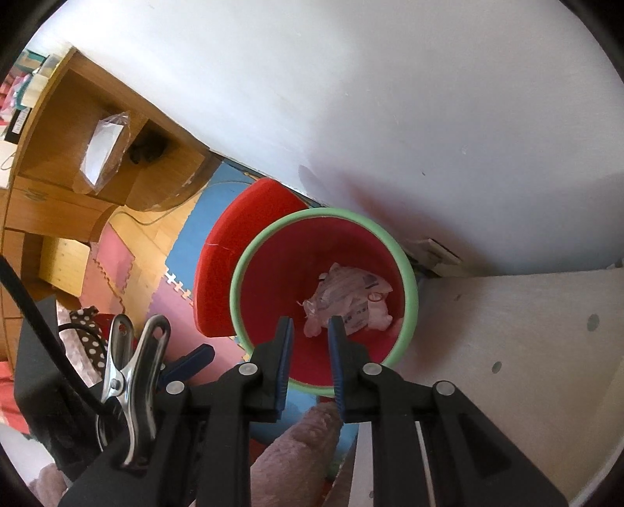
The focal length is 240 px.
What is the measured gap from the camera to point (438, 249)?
1.297 feet

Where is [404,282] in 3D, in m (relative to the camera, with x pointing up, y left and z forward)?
(-0.021, -0.097, 0.244)

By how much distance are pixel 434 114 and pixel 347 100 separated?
7.9cm

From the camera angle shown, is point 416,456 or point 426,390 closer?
point 416,456

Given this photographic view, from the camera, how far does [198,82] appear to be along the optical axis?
0.811 feet

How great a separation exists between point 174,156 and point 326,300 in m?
0.887

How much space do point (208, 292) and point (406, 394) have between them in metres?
0.345

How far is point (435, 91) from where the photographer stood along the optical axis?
107 mm

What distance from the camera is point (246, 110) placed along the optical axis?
11.57 inches

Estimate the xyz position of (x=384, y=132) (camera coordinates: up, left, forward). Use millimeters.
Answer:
(119, -65, 190)

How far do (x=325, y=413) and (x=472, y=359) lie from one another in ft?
1.849

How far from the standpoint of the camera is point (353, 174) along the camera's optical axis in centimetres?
33.5

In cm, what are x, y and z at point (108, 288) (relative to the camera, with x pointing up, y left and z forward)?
(-15.8, 124.9, 105.9)

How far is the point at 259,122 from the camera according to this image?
12.63 inches

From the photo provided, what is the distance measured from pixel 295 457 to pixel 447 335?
1.263ft

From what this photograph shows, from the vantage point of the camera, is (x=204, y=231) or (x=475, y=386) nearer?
(x=475, y=386)

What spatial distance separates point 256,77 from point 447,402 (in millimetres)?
293

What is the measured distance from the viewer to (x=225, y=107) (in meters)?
0.313

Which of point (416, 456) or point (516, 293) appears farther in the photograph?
point (516, 293)

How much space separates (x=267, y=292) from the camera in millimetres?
401

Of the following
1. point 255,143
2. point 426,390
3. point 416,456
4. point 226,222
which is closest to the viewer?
point 416,456

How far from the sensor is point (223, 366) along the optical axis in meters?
0.849

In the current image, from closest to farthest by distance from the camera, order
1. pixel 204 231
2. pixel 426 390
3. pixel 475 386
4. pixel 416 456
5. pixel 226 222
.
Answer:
pixel 416 456, pixel 426 390, pixel 475 386, pixel 226 222, pixel 204 231
